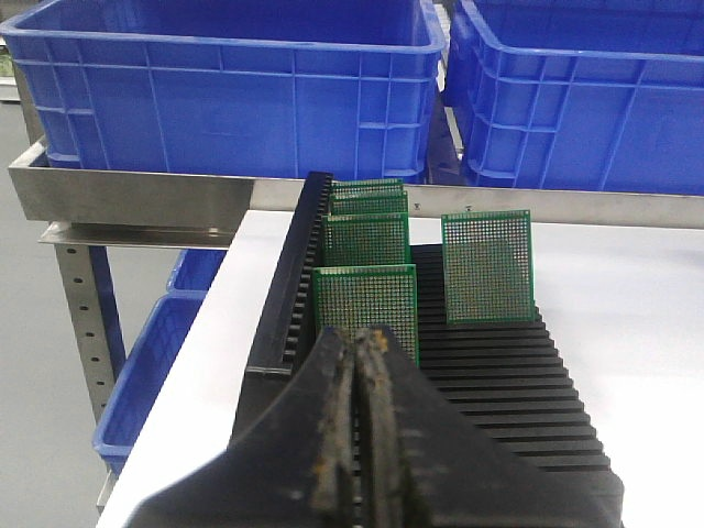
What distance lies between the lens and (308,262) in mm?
319

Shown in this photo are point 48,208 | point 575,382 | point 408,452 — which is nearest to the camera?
point 408,452

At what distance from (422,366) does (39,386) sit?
52.57 inches

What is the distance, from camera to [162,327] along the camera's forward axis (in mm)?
959

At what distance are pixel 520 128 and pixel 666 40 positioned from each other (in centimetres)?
40.7

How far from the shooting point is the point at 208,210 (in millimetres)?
600

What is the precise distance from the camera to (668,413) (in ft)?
1.133

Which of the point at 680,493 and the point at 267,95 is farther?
the point at 267,95

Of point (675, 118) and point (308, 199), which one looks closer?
point (308, 199)

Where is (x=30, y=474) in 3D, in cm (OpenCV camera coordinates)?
(-67.1, 48.9, 112.8)

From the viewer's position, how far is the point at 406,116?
1.783 ft

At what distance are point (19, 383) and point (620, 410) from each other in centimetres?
144.3

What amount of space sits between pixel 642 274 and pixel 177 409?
41.7 centimetres

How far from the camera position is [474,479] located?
2.51 inches

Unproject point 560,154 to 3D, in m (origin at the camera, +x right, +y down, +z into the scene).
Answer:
(0.217, -0.089, 0.567)

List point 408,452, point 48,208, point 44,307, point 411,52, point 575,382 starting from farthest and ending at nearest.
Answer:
point 44,307
point 48,208
point 411,52
point 575,382
point 408,452

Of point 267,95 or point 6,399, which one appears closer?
point 267,95

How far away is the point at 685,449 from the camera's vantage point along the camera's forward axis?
0.318 m

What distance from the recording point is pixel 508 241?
369 millimetres

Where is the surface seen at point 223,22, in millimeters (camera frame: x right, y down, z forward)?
(-188, -316, 792)

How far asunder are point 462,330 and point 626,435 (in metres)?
0.113

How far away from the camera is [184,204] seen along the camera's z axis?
1.953 feet

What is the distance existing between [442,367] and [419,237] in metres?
0.234
